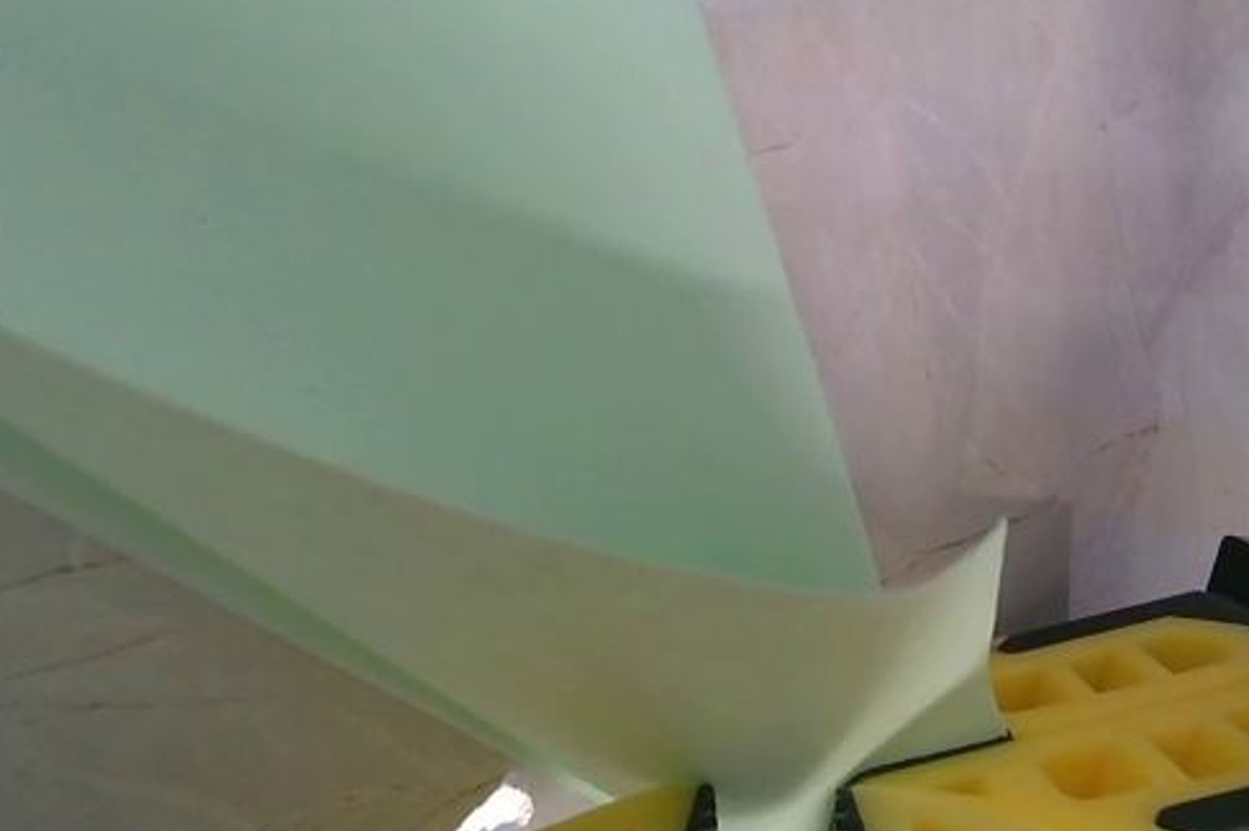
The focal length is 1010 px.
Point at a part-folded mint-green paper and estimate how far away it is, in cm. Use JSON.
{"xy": [380, 306], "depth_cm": 8.1}
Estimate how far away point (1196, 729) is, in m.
0.118
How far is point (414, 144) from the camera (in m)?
0.081
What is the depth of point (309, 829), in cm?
8.4
